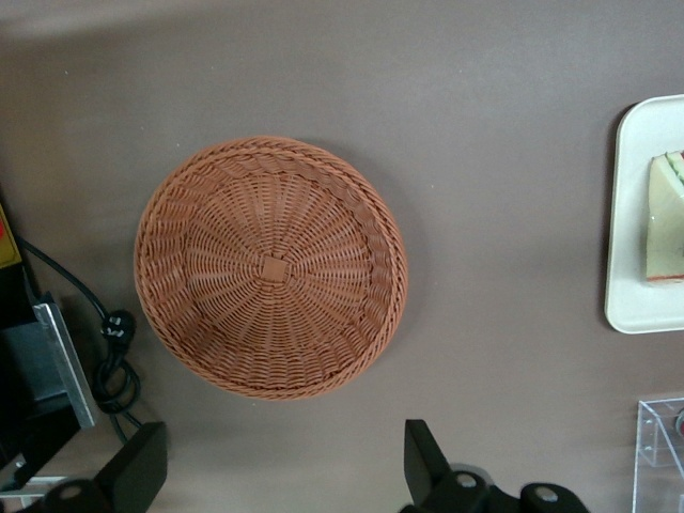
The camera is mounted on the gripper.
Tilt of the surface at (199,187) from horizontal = 61 deg
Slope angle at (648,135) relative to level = 1 deg
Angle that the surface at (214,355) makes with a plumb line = 33 deg
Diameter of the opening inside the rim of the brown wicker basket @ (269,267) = 27.3 centimetres
